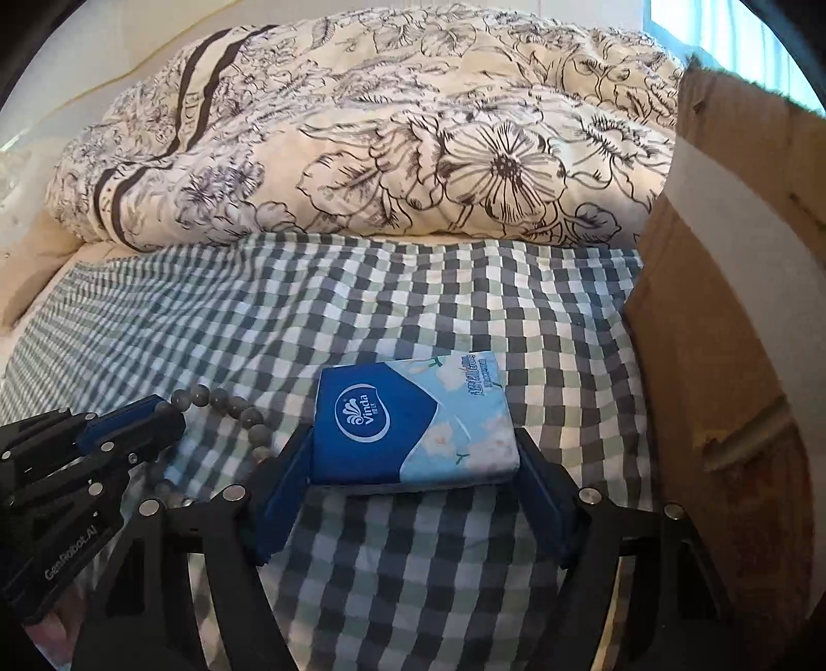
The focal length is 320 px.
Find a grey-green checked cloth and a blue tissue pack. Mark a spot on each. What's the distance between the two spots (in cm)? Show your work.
Grey-green checked cloth: pixel (431, 578), depth ≈ 9.3 cm
Blue tissue pack: pixel (414, 425), depth ≈ 10.7 cm
Gap across the image ≈ 5.7 cm
Depth gap = 10.7 - 9.3 = 1.4 cm
Straight-line distance = sqrt(gap across the image^2 + depth gap^2) = sqrt(5.7^2 + 1.4^2) = 5.9 cm
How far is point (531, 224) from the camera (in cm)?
20.1
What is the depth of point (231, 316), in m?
0.194
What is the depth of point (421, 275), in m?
0.200
